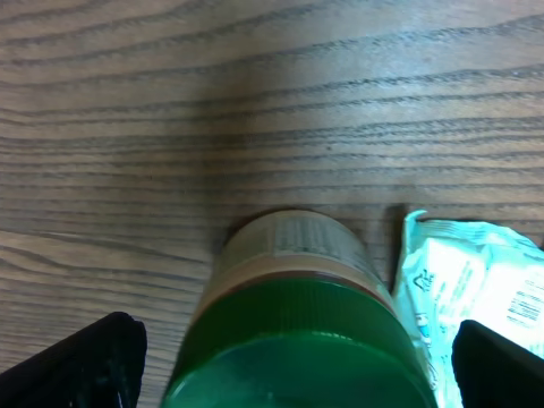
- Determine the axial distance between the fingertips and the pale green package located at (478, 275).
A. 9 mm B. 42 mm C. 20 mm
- B.
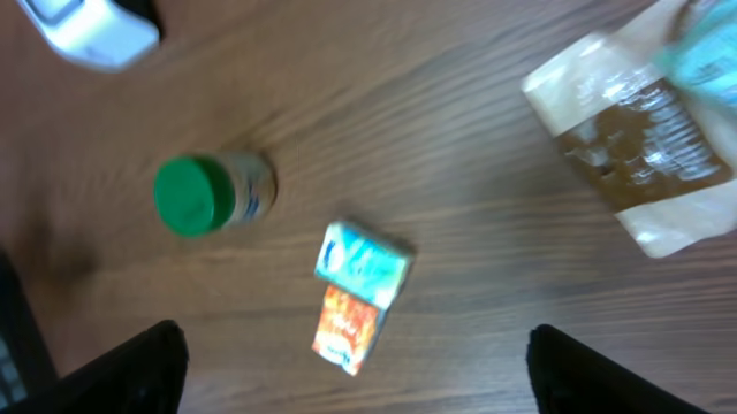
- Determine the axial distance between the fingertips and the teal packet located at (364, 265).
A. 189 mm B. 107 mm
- A.
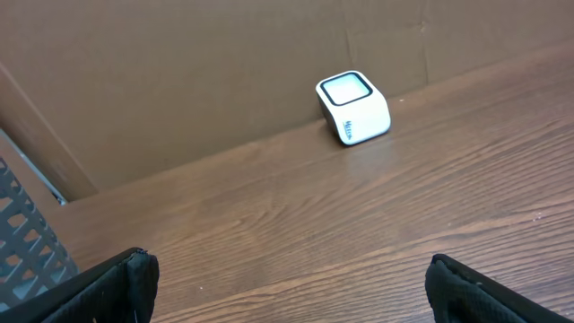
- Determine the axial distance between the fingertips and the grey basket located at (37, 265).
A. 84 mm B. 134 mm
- B.
